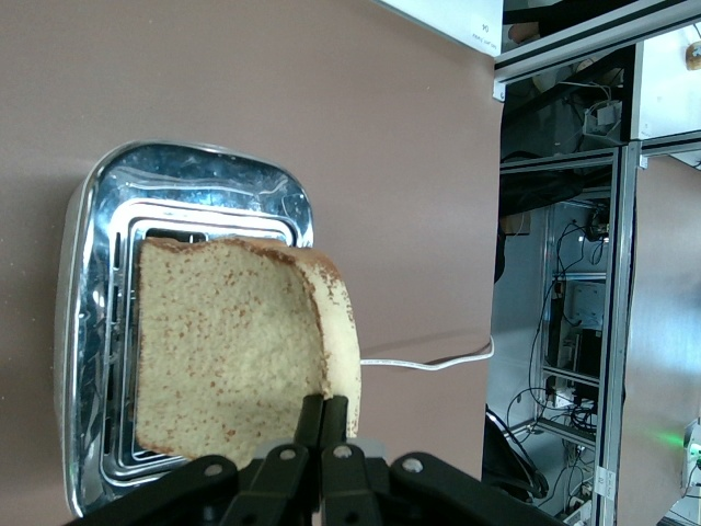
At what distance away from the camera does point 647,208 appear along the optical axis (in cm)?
117.6

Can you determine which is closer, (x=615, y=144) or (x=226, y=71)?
(x=226, y=71)

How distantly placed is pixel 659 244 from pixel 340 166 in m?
1.168

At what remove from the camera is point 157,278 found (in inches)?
8.44

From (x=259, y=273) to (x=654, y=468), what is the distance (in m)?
1.637

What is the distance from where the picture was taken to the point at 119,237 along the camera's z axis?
0.234 metres

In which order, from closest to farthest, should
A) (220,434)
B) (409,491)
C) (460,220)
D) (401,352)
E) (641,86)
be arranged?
(409,491), (220,434), (401,352), (460,220), (641,86)

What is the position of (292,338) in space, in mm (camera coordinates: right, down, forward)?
(-24, 29, 169)

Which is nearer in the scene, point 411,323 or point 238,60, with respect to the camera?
point 238,60

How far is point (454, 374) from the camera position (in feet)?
2.291

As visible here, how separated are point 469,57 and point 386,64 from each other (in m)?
0.184

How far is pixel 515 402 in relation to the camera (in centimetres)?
206.1

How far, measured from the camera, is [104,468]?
0.782 feet

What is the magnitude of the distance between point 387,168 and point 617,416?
1.048 metres

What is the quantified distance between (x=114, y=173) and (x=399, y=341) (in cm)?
46.5

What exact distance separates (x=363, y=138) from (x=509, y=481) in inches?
53.49

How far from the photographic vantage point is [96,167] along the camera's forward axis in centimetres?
23.1

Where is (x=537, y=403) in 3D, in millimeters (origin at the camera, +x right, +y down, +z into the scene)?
(951, 719, 2177)

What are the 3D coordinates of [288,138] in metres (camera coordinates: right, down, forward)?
(-0.075, -0.147, 0.493)

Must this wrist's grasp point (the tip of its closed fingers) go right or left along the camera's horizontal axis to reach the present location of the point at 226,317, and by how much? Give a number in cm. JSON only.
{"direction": "left", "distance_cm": 4.6}

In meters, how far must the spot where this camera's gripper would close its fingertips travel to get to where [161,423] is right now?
0.091

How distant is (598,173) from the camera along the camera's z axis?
1.338 metres

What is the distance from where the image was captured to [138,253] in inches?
9.28

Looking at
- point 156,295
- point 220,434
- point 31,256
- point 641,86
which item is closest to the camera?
point 220,434

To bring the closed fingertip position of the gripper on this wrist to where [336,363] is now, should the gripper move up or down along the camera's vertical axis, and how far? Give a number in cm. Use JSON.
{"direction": "up", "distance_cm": 2.4}

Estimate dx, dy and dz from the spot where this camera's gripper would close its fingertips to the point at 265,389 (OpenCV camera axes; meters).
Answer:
(-0.025, -0.008, 0.011)

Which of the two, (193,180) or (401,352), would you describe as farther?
(401,352)
